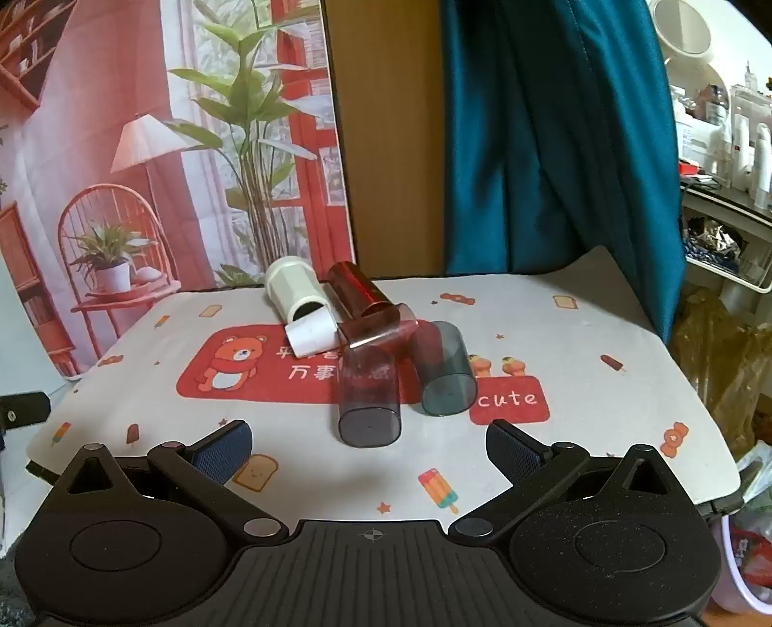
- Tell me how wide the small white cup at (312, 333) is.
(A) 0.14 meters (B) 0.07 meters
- B
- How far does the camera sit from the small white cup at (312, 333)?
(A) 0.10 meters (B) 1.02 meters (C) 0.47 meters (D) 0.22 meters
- C
